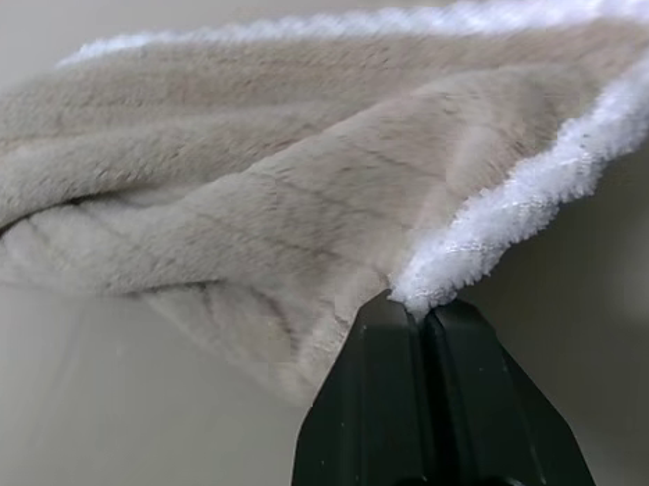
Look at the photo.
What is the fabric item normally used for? A soft cloth like this is normally used for wiping or drying things.
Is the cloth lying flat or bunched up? Bunched up in folds
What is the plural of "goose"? Geese
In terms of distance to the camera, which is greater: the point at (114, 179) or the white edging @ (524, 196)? The point at (114, 179).
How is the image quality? The image is somewhat soft and grainy, with dim, muted lighting.
